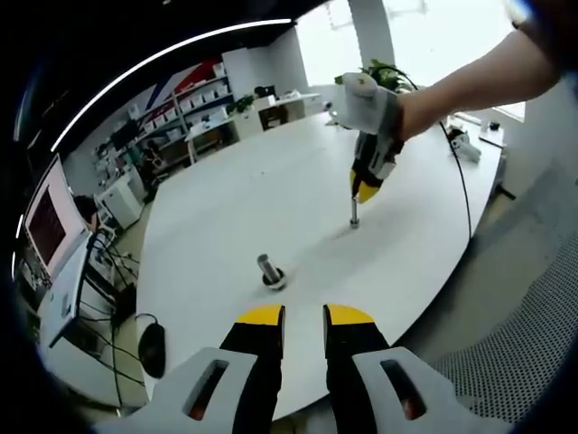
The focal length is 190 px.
Which of these is closer to the viewer: the threaded stud at (270, 268) or point (296, 182)?
the threaded stud at (270, 268)
Tell me the distance from the viewpoint to the white round table at (271, 194). Round it.
roughly 51 centimetres
Give the depth of point (171, 106) relative to the camera. Round it.
roughly 337 centimetres
Of the two, point (169, 132) and point (229, 146), which is closest to the camera?
point (229, 146)
Need the closer of point (238, 102) and point (321, 367) to the camera.
point (321, 367)
Could you work out the distance between the white round table at (271, 194) and point (321, 367)? Round it.
roughly 42 centimetres
How far is point (159, 284) from where the picture was taken? Round it.
roughly 34 centimetres
